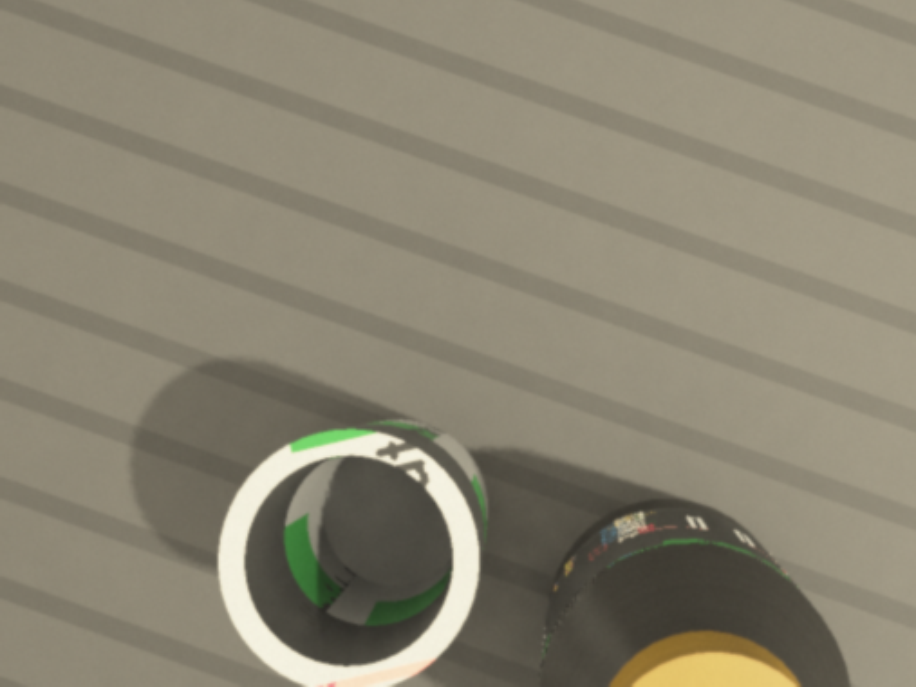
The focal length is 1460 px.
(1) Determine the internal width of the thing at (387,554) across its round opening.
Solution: about 3.1 centimetres
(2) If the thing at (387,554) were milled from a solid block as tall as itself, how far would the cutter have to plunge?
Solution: about 5.6 centimetres
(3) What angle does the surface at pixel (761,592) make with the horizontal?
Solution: about 63°
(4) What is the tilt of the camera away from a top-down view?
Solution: about 5°
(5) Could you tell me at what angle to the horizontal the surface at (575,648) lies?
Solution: about 62°
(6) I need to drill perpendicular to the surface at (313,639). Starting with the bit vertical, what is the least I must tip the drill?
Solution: about 88°
